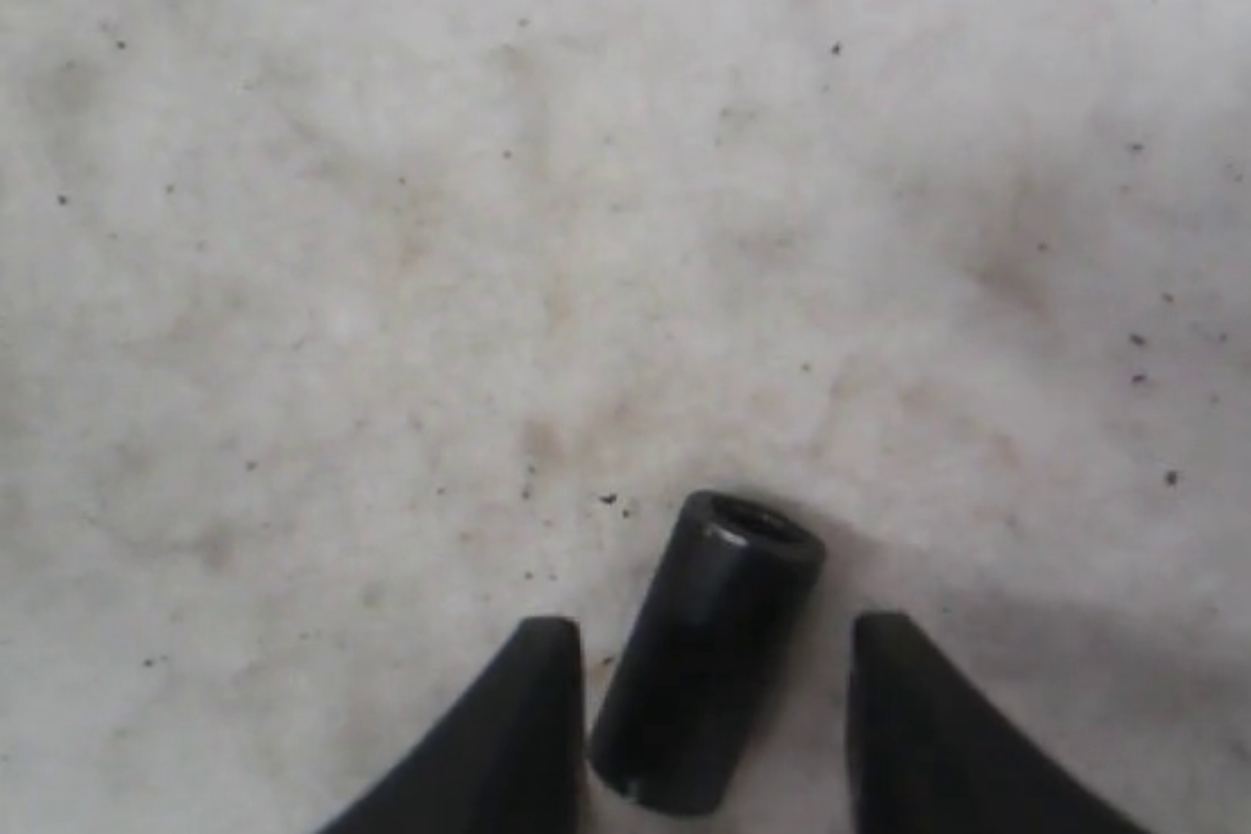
[request] Work out how far the loose sleeve is from the camera's viewpoint. Tell me briefly.
[reply] 5.0in or so.
[request] Estimate the distance between the camera and the counter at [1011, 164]. Tell me briefly.
[reply] Around 5.1in.
[request] How long is the loose sleeve from one end to the other? Tell me briefly.
[reply] Around 1.5in, longest side.
[request] The loose sleeve width? Answer in a sentence.
[reply] I'd say 0.7in.
